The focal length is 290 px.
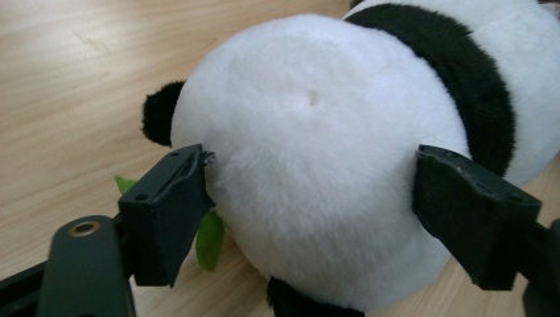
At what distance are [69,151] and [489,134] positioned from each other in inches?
8.62

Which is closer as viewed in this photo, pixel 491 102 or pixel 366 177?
pixel 366 177

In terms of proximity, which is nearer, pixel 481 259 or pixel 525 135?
pixel 481 259

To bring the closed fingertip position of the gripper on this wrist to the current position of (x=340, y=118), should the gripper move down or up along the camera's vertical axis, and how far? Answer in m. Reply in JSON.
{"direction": "up", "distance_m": 0.021}

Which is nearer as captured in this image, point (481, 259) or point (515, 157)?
point (481, 259)

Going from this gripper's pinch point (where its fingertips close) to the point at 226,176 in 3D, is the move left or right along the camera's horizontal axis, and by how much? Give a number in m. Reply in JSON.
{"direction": "left", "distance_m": 0.029}

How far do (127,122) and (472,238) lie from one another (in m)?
0.196

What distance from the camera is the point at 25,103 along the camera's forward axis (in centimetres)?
17.7

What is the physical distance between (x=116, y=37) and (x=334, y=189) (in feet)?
0.742

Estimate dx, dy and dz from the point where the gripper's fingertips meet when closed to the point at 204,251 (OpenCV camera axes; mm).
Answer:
(-47, 39, 27)

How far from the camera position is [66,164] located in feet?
0.539

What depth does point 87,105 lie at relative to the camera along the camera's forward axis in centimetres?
18.8

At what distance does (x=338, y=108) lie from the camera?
10.3 cm

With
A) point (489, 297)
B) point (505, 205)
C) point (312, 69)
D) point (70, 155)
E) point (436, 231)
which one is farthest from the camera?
point (489, 297)

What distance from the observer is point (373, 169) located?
0.306 ft

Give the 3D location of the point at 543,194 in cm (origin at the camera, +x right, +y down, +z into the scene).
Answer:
(25.2, 3.5, 27.0)

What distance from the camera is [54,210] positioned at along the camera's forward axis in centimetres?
15.0

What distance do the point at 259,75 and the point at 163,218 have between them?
0.211ft

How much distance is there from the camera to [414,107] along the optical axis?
0.096 m

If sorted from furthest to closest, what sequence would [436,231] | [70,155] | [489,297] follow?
[489,297] > [70,155] > [436,231]

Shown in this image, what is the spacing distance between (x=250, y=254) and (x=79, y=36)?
22.3 centimetres

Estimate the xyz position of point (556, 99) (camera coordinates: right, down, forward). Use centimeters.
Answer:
(12.2, -2.6, 12.5)

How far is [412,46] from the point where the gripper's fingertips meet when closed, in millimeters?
76

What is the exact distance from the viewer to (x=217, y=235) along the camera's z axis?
0.448ft

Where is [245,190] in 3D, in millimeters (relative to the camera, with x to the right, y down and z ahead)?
(-13, 12, 108)

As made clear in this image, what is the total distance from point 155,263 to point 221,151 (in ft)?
0.135

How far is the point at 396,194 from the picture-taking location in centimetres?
9.0
